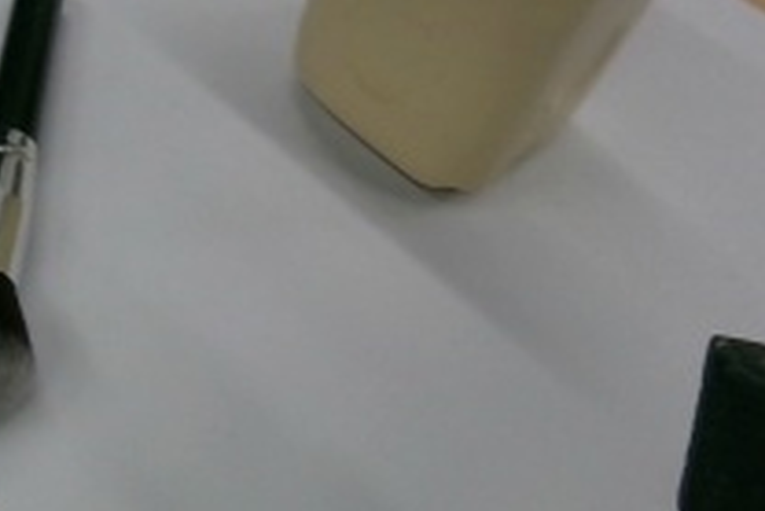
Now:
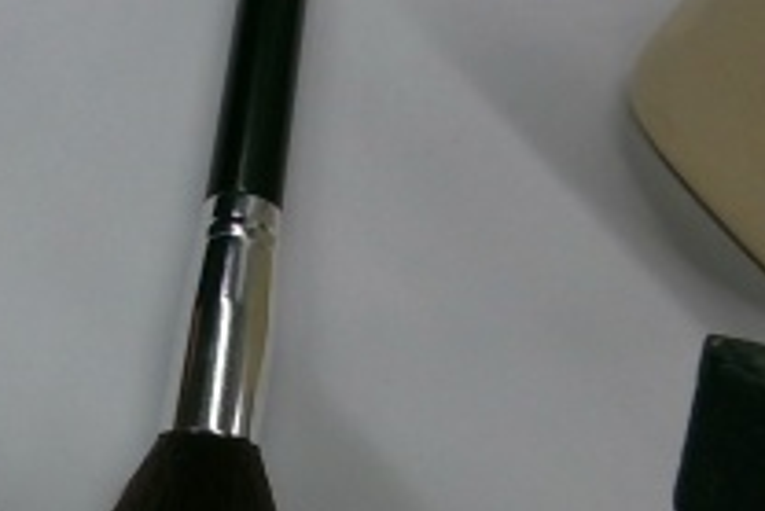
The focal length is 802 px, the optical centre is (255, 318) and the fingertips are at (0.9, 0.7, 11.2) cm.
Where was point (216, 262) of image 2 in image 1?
out of view
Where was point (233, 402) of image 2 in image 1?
out of view
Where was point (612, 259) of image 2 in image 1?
[292, 174]
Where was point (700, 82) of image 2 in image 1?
[318, 38]
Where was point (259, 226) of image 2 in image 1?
[19, 149]
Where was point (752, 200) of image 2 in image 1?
[371, 115]
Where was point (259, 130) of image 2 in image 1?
[21, 89]
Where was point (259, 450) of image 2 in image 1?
[14, 285]
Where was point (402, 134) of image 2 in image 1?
[136, 104]
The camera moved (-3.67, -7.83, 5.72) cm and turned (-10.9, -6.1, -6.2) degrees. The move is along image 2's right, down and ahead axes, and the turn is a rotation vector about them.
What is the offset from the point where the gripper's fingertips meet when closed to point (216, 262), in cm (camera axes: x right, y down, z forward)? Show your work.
Same point in image 1: out of view, so can't triangulate
Depth by eye ≈ 15.9 cm
Right of the camera = (x − centre x) × depth / focal length = (216 − 255) × 15.9 / 802 = -0.8 cm
Down from the camera = (y − centre y) × depth / focal length = (262 − 318) × 15.9 / 802 = -1.1 cm
Offset = (right, down, depth) − fingertips = (-0.8, -1.1, 15.9) − (0.9, 0.7, 11.2) = (-1.7, -1.8, 4.7) cm
Between the fingers? no
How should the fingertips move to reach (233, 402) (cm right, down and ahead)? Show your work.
Same point in image 1: out of view, so can't triangulate
Depth by eye ≈ 14.8 cm
Right of the camera = (x − centre x) × depth / focal length = (233 − 255) × 14.8 / 802 = -0.4 cm
Down from the camera = (y − centre y) × depth / focal length = (402 − 318) × 14.8 / 802 = 1.6 cm
Offset = (right, down, depth) − fingertips = (-0.4, 1.6, 14.8) − (0.9, 0.7, 11.2) = (-1.3, 0.9, 3.6) cm
Between the fingers? no
